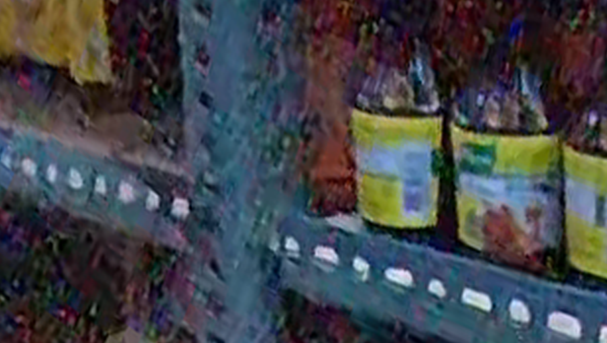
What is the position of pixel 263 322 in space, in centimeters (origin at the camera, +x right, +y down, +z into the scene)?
(-1.8, 6.7, 59.9)

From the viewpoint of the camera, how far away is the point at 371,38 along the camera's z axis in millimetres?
513

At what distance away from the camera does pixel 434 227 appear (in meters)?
0.537

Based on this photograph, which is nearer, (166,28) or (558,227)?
(558,227)

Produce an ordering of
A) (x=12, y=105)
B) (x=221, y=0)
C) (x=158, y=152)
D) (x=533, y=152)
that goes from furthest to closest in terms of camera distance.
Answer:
(x=12, y=105) > (x=158, y=152) > (x=221, y=0) > (x=533, y=152)

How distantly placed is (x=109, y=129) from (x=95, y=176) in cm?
2.9

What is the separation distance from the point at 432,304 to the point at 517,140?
0.076m

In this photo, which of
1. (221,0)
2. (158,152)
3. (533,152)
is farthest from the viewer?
(158,152)

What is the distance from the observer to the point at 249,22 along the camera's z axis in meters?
0.551

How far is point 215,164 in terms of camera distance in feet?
1.915

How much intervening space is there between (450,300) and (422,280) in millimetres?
14

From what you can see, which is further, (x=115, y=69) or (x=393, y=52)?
(x=115, y=69)

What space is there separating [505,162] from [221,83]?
0.446ft

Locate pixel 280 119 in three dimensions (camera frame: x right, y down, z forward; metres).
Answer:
(-0.009, -0.022, 0.563)

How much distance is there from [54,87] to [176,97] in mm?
95

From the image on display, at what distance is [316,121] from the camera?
0.554 m

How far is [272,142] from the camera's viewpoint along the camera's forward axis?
0.566 m

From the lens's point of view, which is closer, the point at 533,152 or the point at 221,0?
the point at 533,152

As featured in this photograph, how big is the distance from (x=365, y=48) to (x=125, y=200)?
17.7cm

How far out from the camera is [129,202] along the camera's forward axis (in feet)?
2.111

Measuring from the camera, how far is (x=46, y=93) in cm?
66.8

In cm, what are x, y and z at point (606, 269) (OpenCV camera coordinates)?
(11.3, 3.6, 49.3)

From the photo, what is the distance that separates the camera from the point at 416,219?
0.543 meters
